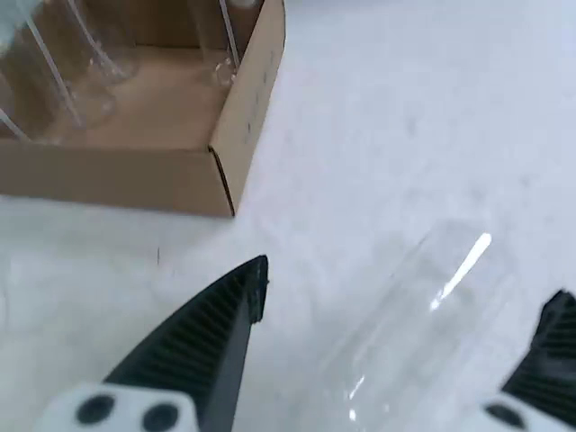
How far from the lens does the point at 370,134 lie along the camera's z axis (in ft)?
0.889

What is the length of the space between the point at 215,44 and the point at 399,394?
291mm

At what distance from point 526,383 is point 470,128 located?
0.221 m

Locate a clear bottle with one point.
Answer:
[433, 297]

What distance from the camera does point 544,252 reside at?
0.209m

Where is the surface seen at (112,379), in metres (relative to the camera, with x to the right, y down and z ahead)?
(-0.036, 0.032, 0.080)

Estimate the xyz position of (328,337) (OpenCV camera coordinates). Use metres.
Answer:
(0.015, 0.056, 0.188)

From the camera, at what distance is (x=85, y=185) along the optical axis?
0.240 meters

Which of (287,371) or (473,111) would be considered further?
(473,111)

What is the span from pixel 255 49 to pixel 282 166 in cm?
7.1

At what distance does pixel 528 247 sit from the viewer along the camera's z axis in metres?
0.211

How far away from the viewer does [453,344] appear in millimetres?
185

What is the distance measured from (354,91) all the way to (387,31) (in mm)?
86

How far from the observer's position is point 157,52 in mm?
340

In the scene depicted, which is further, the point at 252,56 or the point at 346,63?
the point at 346,63

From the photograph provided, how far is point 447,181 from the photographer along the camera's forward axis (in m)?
0.239

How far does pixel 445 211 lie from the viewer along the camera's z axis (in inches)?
8.89

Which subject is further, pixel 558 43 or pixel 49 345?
pixel 558 43
